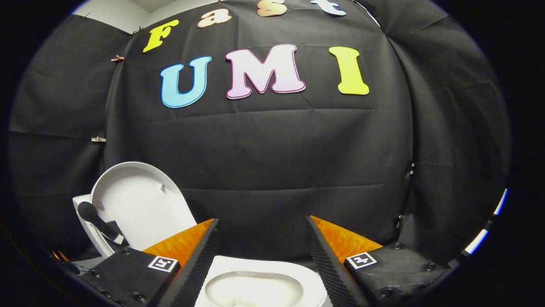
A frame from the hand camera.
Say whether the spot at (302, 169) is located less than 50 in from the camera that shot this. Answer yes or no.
yes
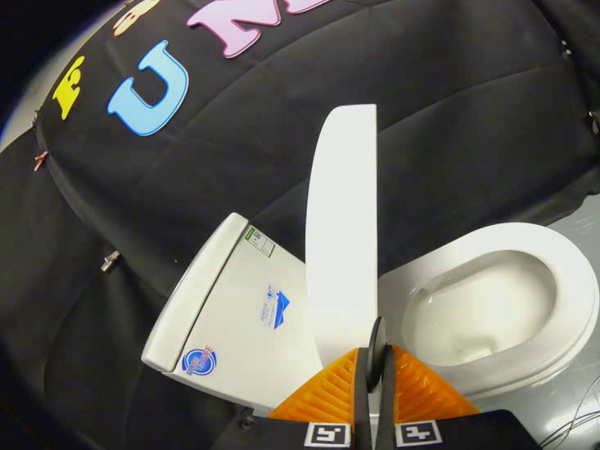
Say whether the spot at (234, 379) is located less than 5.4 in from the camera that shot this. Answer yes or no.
no
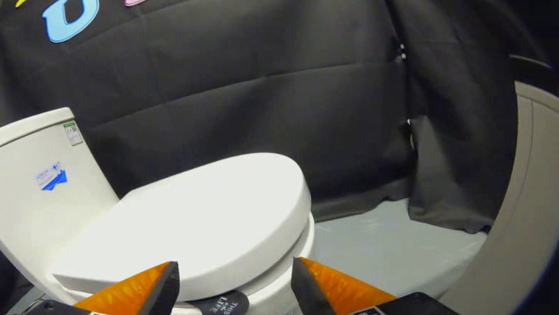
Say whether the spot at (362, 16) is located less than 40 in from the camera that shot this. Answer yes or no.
yes
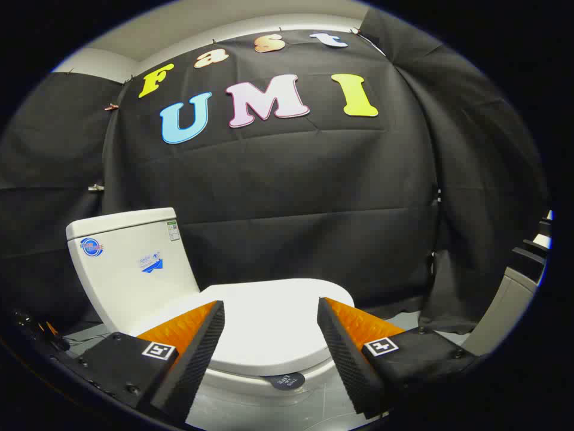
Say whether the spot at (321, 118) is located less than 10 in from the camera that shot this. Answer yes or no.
no
